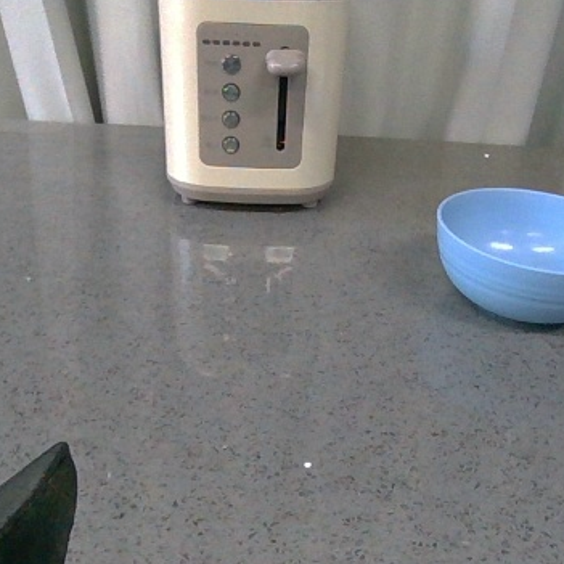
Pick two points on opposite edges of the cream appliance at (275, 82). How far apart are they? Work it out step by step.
True size ≈ 14.4 cm
Edge pixels: (162, 79), (340, 84)
Size in the image = √((340 − 162)² + (84 − 79)²) = 178 px
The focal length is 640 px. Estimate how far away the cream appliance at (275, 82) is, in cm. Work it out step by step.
Distance from the camera = focal length × true size ÷ size in the image = 640 × 14.4 ÷ 178 = 51.8 cm
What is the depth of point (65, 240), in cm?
51.5
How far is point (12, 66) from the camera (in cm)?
75.9
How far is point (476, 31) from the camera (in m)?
0.712
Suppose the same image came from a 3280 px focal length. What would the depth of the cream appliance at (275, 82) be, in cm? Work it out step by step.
Distance from the camera = focal length × true size ÷ size in the image = 3280 × 14.4 ÷ 178 = 265.3 cm
